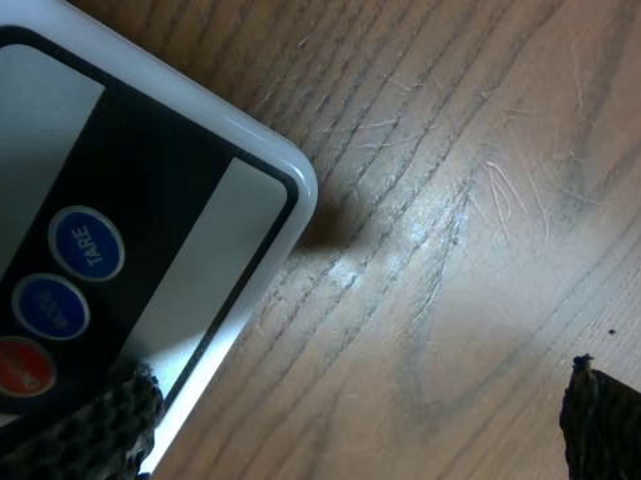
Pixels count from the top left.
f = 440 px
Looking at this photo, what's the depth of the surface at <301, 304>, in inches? About 4.9 in.
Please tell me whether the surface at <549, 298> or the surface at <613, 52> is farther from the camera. The surface at <549, 298> is more distant.
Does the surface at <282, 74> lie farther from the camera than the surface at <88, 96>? yes
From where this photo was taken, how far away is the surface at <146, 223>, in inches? 3.3 in.
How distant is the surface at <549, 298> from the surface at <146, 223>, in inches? My estimate is 5.6 in.
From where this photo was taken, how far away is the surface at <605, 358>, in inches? The depth is 7.3 in.
